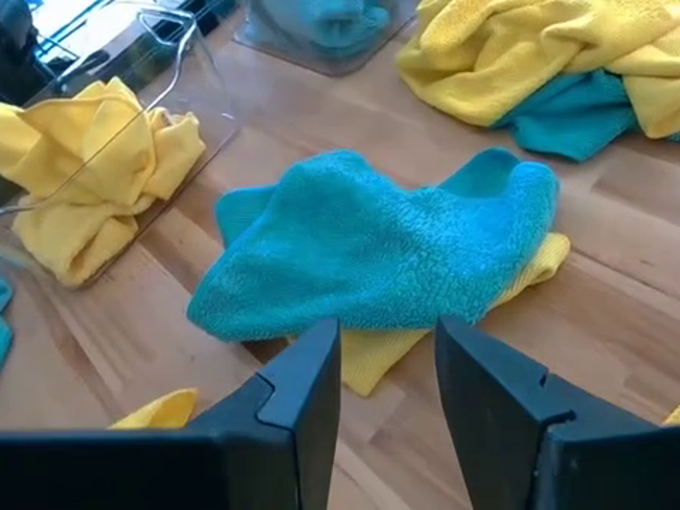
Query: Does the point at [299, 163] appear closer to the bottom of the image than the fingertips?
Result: No.
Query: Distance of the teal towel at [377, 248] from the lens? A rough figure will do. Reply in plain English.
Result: I'd estimate 11 in.
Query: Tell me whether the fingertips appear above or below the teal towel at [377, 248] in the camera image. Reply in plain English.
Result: The fingertips appear below the teal towel at [377, 248] in the camera image.
